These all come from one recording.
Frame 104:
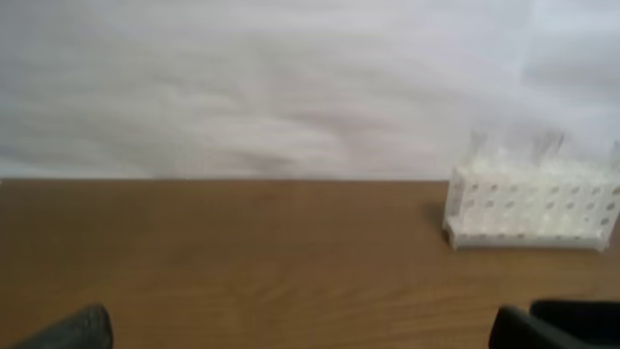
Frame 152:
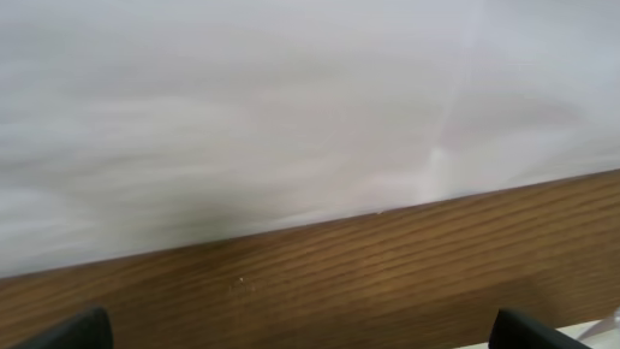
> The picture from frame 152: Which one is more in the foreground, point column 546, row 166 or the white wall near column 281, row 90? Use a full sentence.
Measured from the camera, the closer of point column 546, row 166 and the white wall near column 281, row 90 is the white wall near column 281, row 90.
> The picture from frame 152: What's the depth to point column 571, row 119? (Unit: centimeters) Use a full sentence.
The camera's distance to point column 571, row 119 comes out to 29.5 cm.
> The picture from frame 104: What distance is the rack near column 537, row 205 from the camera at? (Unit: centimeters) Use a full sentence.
The rack near column 537, row 205 has a depth from the camera of 44.1 cm.
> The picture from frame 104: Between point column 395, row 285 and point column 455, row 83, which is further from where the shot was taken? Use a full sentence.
From the camera's viewpoint, the farther of point column 455, row 83 and point column 395, row 285 is point column 455, row 83.
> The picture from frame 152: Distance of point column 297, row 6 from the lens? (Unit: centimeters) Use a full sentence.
The camera sees point column 297, row 6 at a depth of 19.3 cm.
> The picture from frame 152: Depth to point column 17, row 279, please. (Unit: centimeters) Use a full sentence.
The depth at point column 17, row 279 is 27.8 cm.
